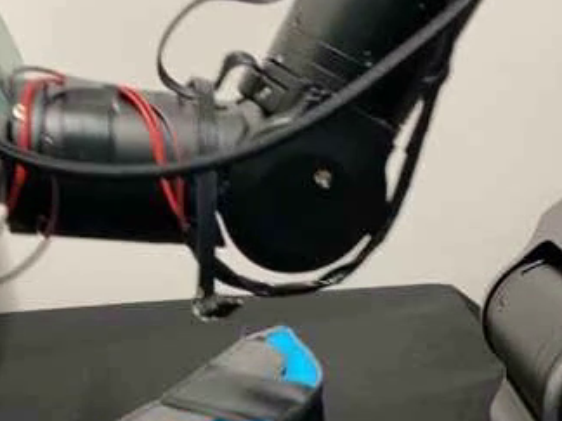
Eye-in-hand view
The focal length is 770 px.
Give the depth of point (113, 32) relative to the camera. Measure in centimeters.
66.7 centimeters
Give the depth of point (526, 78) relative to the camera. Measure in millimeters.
733 millimeters
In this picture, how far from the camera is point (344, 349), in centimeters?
65.0 centimeters
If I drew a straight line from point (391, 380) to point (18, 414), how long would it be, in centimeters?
28.5 centimeters
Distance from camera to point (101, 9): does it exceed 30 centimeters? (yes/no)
Yes
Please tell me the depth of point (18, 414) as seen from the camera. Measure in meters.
0.562 meters
